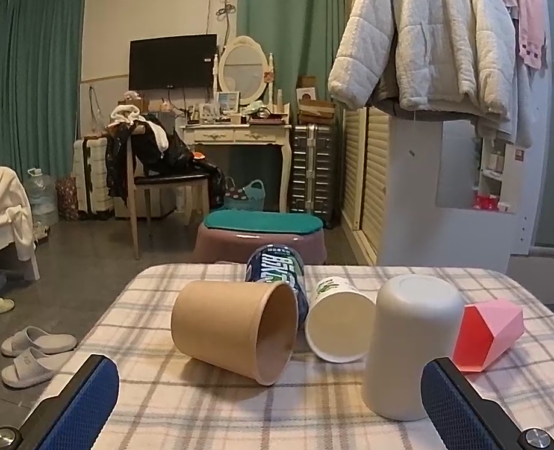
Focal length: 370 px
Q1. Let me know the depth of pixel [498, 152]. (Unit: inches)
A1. Estimated at 57.3 in.

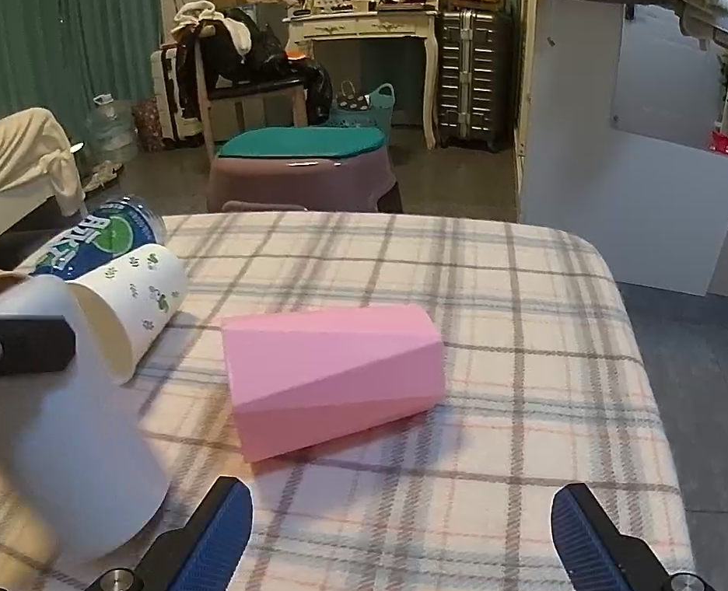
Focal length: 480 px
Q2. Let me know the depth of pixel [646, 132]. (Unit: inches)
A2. Estimated at 41.3 in.

